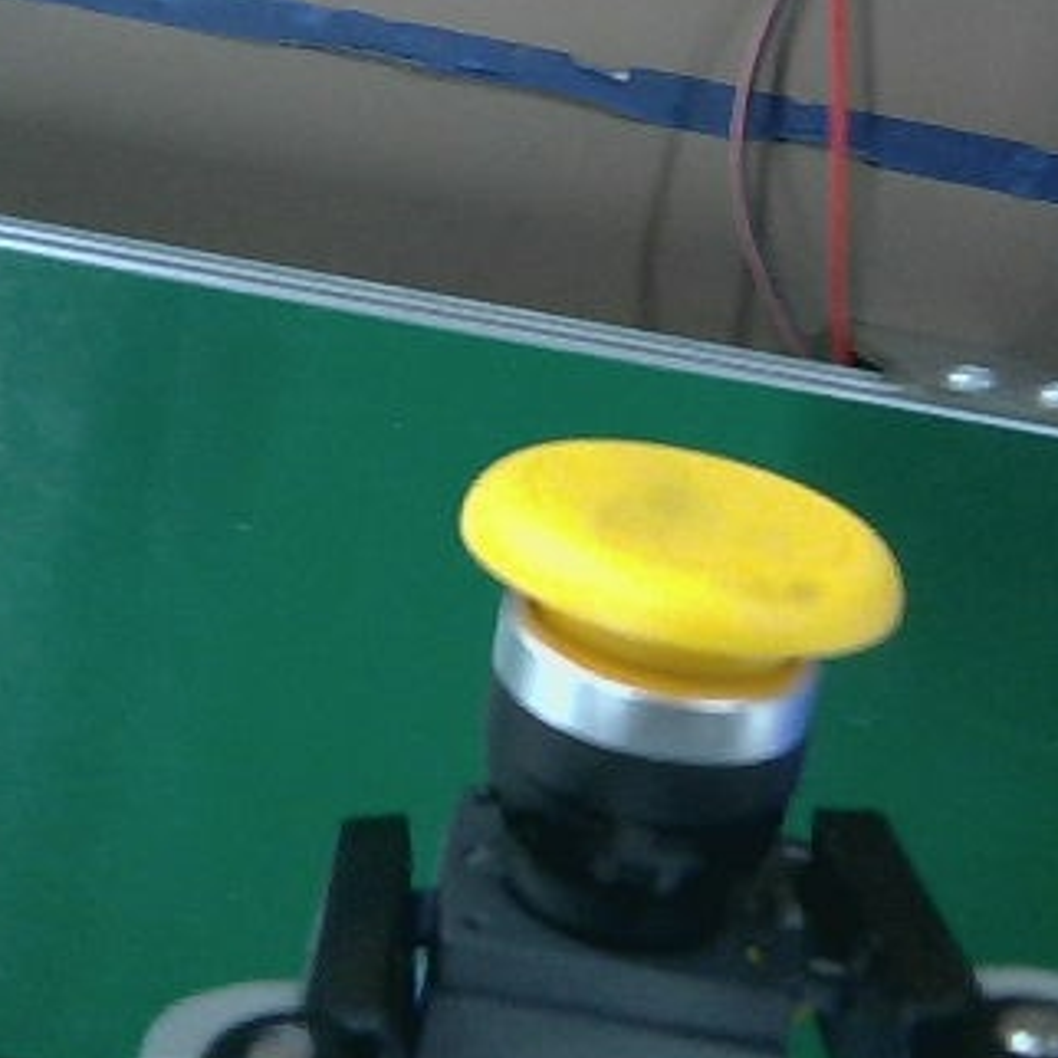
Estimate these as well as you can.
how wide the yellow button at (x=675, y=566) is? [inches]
That'd be about 1.7 in.
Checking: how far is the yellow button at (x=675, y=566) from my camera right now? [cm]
That's 14.0 cm.
